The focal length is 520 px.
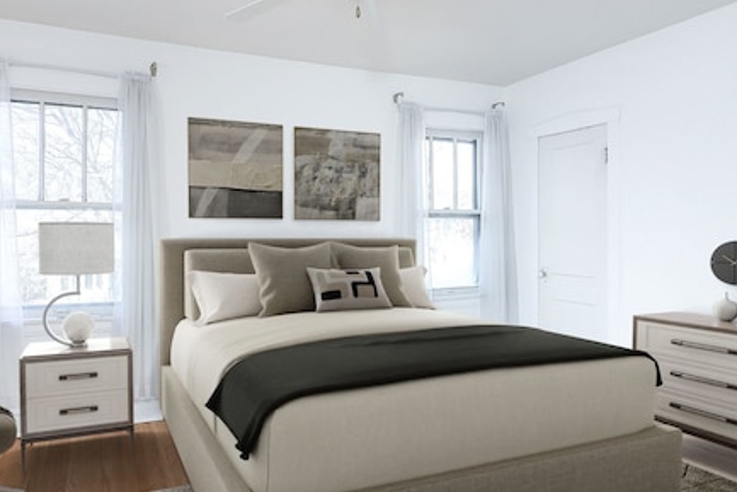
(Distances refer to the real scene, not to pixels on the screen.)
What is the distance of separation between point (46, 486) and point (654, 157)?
4297mm

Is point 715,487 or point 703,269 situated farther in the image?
point 703,269

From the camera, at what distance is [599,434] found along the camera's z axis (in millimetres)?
2237

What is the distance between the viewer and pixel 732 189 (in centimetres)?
355

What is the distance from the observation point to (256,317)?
3177 mm

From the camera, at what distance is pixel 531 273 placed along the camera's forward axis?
499 cm

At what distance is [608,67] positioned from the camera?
425 cm

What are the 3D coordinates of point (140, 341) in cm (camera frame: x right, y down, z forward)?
(-155, 65, 336)

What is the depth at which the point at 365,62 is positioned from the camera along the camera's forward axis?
425 centimetres

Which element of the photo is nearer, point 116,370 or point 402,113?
point 116,370

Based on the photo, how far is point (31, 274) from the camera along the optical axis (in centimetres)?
321

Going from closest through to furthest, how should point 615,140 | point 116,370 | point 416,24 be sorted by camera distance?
point 116,370 < point 416,24 < point 615,140

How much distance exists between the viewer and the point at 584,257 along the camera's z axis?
4.52m

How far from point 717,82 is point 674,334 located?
5.29ft

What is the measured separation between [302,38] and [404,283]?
186 centimetres

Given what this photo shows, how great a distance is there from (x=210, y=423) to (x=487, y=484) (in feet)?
3.80

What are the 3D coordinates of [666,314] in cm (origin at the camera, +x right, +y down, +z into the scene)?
(191, 45, 367)

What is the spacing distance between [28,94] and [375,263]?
2.59 meters

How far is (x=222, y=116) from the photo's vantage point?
3812 millimetres

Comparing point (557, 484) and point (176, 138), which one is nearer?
point (557, 484)

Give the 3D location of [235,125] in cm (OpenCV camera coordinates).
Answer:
(-101, -91, 386)

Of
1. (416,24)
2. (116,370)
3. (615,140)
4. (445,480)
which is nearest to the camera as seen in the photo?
(445,480)

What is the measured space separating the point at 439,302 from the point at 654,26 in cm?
254
